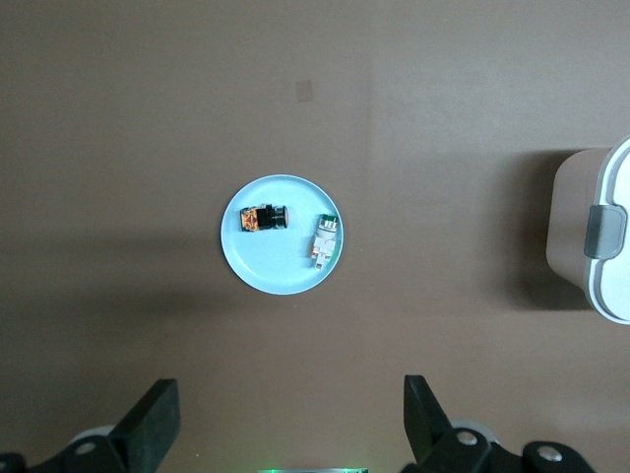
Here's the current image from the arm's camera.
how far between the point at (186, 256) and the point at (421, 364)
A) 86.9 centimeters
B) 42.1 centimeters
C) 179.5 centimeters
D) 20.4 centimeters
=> B
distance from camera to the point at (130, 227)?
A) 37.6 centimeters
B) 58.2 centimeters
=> B
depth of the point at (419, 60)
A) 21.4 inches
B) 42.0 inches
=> A
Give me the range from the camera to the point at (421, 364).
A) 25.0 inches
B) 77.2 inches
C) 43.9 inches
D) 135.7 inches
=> A
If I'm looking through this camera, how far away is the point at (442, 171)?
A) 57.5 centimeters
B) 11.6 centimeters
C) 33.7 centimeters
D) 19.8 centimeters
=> A
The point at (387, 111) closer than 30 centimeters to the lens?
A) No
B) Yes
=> A
